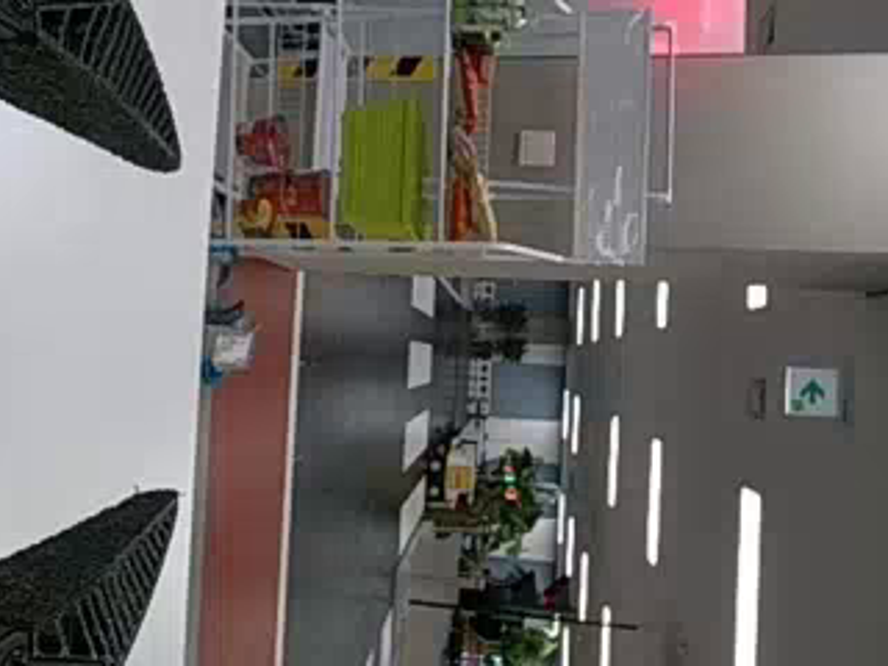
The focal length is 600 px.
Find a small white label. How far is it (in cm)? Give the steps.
Location: (811, 381)
Edges: (786, 392), (839, 392)
Size in the image = 839 - 786 = 53 px
Actual size ~ 23.9 cm
Distance from the camera = focal length * actual size / size in the image = 600 * 23.9 / 53 = 270.6 cm
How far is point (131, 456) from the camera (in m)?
0.477
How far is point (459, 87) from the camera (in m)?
1.533
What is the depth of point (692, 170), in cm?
205.2
